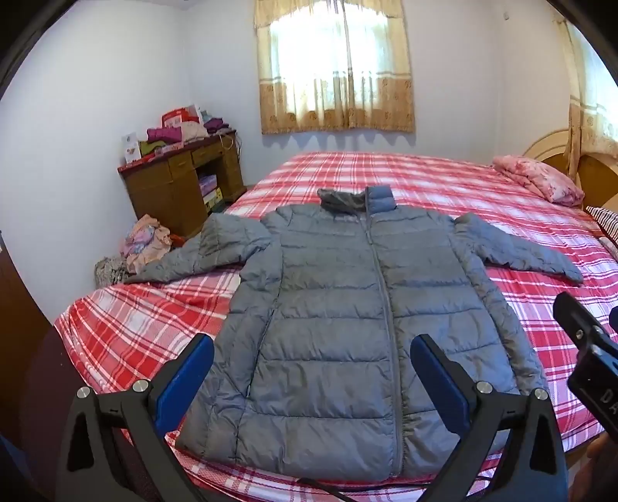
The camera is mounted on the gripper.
Input: the depth at the spot at (230,453)?
A) 6.8 in B) 2.8 in C) 1.8 in D) 4.4 in
Output: A)
Input: the depth at the spot at (409,134)?
A) 300.7 in B) 72.3 in C) 147.5 in
Output: B)
Input: the depth at the spot at (274,131)?
A) 38.4 in B) 79.2 in C) 163.3 in
Output: B)
Input: the depth at the spot at (437,279)?
A) 6.3 in B) 13.0 in
Output: B)
Input: the depth at the spot at (507,236)?
A) 15.9 in B) 9.0 in
Output: A)
Input: the depth at the spot at (208,408)?
A) 5.0 in B) 8.4 in
Output: B)
Input: Quick one: depth of the spot at (197,365)?
A) 3.4 in B) 2.3 in
Output: A)
